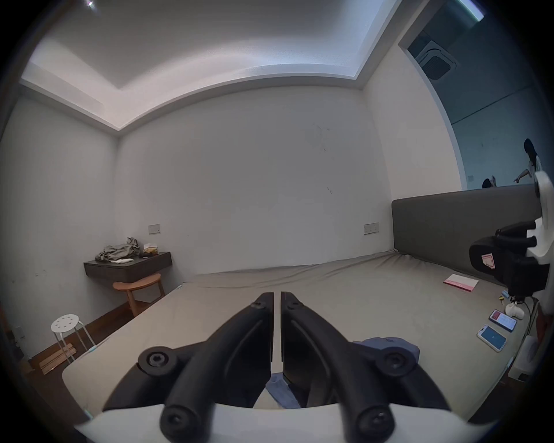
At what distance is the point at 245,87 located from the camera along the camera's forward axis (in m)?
1.336

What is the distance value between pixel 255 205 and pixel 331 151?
0.877 meters

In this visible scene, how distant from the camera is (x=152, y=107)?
4.201ft

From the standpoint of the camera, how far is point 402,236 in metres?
1.224

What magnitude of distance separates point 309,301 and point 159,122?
2333 millimetres

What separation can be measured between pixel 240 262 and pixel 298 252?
0.535 meters

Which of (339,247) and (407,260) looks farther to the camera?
(339,247)

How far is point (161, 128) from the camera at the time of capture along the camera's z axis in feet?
4.597

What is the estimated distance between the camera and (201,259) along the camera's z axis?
144.6cm

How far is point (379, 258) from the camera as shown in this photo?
1.268 metres

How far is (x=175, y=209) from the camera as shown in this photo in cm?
143.2

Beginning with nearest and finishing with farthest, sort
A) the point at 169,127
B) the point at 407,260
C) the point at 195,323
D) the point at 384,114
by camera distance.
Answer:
the point at 195,323 → the point at 407,260 → the point at 384,114 → the point at 169,127

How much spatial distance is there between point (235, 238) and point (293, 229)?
0.527m

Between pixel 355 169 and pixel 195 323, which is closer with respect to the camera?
pixel 195 323

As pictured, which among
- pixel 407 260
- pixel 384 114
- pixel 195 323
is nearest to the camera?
pixel 195 323

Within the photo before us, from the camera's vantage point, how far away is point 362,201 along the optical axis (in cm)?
141.2

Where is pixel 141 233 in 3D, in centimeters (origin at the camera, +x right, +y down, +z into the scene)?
(-152.1, 13.7, 143.6)

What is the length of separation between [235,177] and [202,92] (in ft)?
3.451

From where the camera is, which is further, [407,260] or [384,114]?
[384,114]

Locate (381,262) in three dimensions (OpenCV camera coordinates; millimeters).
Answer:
(857, 338, 1147)

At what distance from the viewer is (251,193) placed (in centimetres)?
142.2

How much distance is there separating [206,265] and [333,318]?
1238 millimetres

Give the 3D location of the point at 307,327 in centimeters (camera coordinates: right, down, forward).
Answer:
(1.5, 5.1, 6.8)
